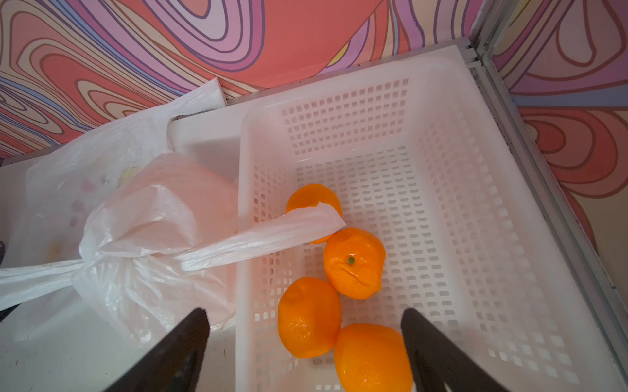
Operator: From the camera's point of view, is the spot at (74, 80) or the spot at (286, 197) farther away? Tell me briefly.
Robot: My answer is the spot at (74, 80).
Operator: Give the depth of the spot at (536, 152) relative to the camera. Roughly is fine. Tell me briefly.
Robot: Approximately 333 mm.
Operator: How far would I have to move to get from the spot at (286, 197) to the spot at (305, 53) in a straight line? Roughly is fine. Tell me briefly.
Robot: Roughly 271 mm in a straight line.
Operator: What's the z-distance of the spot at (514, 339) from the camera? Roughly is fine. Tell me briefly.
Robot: Around 198 mm.
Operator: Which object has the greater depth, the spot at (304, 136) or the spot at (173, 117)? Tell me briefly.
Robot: The spot at (173, 117) is the farther one.
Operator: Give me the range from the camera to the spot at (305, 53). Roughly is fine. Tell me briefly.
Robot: I'd say 419 mm.
